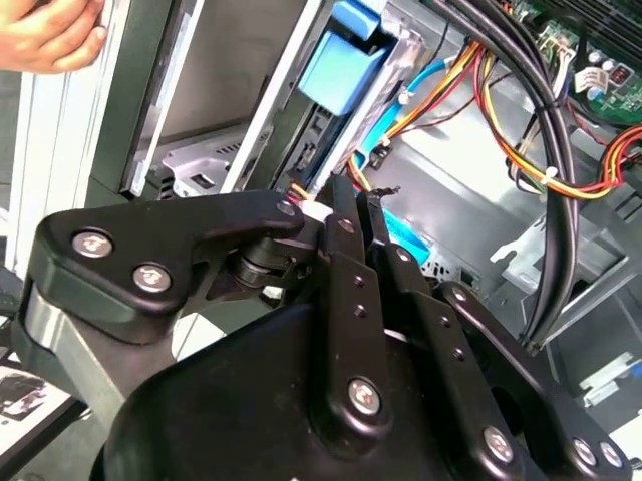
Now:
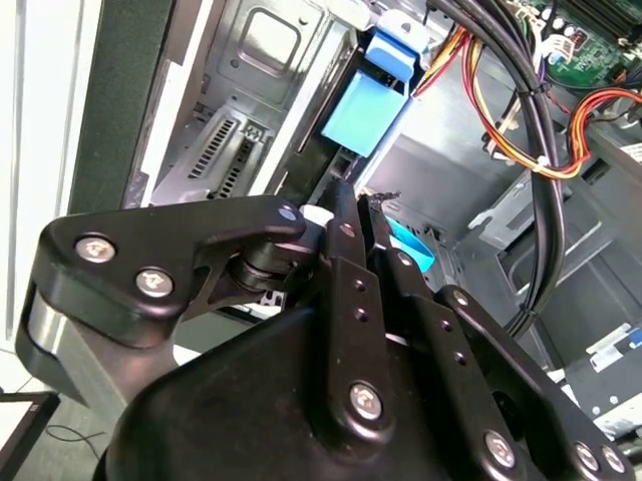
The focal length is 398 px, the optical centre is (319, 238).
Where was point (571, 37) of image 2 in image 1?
[611, 72]
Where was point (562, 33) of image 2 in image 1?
[599, 66]
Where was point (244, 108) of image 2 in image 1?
hidden
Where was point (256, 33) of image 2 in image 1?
hidden
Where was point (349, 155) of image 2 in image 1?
[325, 115]
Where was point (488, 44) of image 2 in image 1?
[498, 57]
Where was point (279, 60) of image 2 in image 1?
hidden
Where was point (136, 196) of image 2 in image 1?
[149, 131]
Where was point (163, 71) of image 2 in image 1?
[176, 19]
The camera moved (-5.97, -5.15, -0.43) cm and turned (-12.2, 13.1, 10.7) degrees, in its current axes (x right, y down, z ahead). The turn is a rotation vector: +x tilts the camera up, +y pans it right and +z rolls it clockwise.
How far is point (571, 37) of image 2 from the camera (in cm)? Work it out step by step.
Match in image 1: (611, 72)
Lens distortion: small
Corrected for the turn = (611, 72) rotated by (12.2, -13.1, -10.7) degrees = (474, -55)
Disparity in x = 474 - 571 = -97 px
Pixels from centre = 474 - 319 = 155 px
Depth = (focal length · move right - pixels from centre · move ahead) / disparity = (398 · (-5.97) - 155 · (-0.43)) / (-97) = (-2376.06 - (-66.65)) / (-97) = -2309.41 / (-97) = 23.8 cm
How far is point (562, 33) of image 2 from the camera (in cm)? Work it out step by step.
Match in image 1: (599, 66)
Lens distortion: small
Corrected for the turn = (599, 66) rotated by (12.2, -13.1, -10.7) degrees = (463, -61)
Disparity in x = 463 - 562 = -99 px
Pixels from centre = 463 - 319 = 144 px
Depth = (focal length · move right - pixels from centre · move ahead) / disparity = (398 · (-5.97) - 144 · (-0.43)) / (-99) = (-2376.06 - (-61.92)) / (-99) = -2314.14 / (-99) = 23.4 cm
